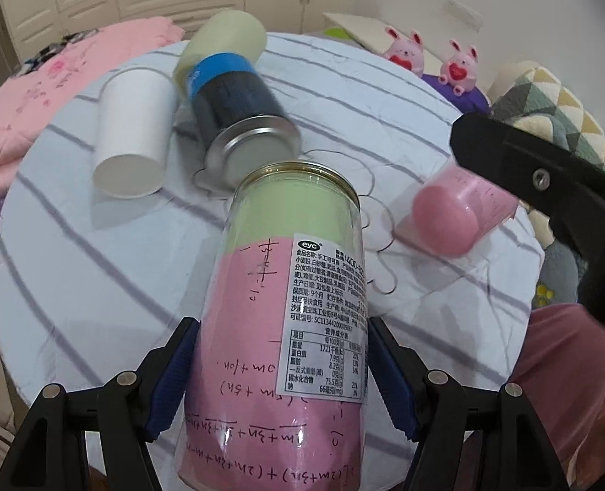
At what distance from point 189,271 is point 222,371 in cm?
9.3

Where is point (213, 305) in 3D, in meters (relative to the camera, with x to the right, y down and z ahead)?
(-0.032, 0.021, 0.096)

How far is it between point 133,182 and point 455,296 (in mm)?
230

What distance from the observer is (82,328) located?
0.126m

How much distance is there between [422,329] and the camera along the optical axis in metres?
0.156

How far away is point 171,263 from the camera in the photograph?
6.18 inches

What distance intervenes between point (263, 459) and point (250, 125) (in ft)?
0.518

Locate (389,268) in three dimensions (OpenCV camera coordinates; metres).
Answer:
(0.056, 0.015, 0.174)

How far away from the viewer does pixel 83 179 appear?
0.585ft

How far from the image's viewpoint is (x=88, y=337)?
124 mm

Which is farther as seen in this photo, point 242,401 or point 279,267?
point 279,267

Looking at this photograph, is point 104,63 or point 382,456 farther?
point 104,63

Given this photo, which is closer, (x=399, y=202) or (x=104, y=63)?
(x=399, y=202)

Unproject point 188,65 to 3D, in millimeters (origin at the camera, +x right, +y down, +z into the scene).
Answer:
(-97, -159, 196)

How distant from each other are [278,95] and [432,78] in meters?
0.637

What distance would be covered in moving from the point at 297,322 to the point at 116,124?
16.8 centimetres

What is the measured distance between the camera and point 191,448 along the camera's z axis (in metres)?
0.066

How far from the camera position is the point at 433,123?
269 mm

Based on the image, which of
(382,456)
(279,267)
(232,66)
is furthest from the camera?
(232,66)

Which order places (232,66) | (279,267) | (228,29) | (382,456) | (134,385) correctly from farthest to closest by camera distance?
(228,29), (232,66), (382,456), (279,267), (134,385)

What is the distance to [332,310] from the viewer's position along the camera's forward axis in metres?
0.090

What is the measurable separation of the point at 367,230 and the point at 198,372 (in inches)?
5.54

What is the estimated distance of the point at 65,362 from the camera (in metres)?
0.112
